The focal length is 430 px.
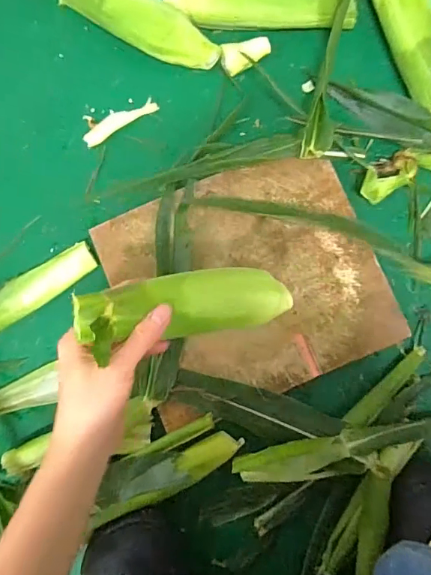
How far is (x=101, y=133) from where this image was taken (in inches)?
20.12

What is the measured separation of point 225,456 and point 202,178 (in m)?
0.313

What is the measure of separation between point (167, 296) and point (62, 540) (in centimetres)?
18.8

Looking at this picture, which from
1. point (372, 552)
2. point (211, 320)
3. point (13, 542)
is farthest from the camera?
point (372, 552)

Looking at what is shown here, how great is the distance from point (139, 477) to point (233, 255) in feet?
0.847

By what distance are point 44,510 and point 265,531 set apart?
276mm

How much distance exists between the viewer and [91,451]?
1.030 feet

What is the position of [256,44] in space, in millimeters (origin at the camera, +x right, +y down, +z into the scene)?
(50, -296, 503)

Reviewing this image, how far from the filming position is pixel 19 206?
1.685 ft

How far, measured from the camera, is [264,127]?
0.512 metres

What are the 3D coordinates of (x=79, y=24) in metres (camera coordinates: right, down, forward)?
(-0.172, -0.333, 0.525)

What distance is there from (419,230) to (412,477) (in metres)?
0.276

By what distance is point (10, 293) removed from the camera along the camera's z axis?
477mm

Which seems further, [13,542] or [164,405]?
[164,405]

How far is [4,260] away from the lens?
506mm

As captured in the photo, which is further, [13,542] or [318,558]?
[318,558]

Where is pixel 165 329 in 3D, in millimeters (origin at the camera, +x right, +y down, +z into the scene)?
(-40, 33, 346)

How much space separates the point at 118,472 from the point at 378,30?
59.5cm

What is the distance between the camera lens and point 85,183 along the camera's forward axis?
20.19 inches

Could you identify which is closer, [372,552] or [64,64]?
[372,552]

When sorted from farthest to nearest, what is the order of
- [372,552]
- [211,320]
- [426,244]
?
1. [426,244]
2. [372,552]
3. [211,320]

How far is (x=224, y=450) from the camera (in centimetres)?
47.4

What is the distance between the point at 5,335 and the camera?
0.502 meters
